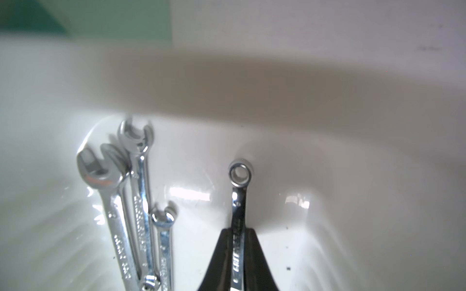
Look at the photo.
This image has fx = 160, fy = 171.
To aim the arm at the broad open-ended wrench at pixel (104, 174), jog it 0.072 meters to the left and 0.034 meters up.
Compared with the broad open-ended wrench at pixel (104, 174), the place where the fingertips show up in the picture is lower.
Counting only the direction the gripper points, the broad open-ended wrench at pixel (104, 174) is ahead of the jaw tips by 0.011 meters.
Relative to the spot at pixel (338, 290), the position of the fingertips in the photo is higher.
